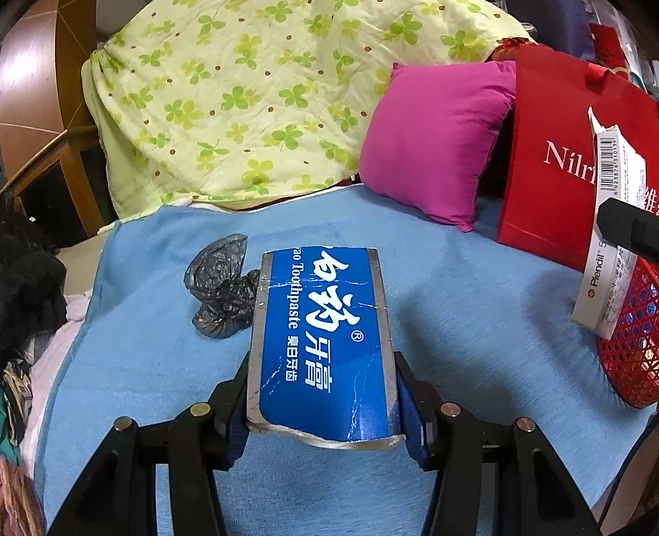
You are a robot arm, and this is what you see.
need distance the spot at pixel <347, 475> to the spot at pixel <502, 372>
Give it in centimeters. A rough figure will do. 17 cm
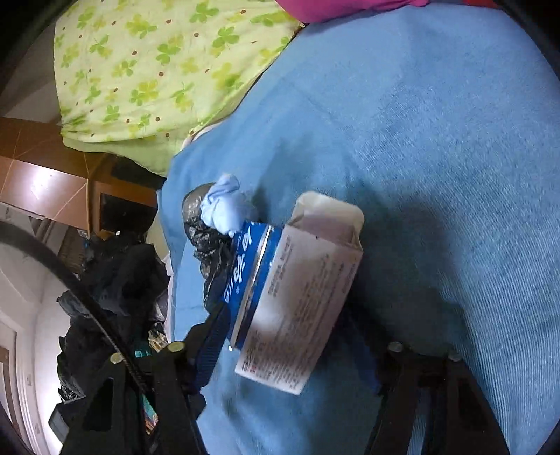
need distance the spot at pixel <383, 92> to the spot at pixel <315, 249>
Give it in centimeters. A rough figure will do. 13 cm
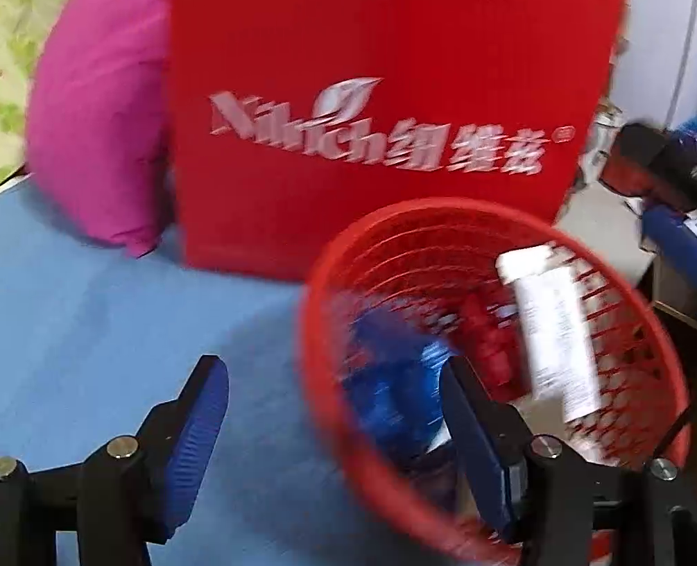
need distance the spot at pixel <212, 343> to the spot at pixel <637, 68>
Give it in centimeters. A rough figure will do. 227 cm
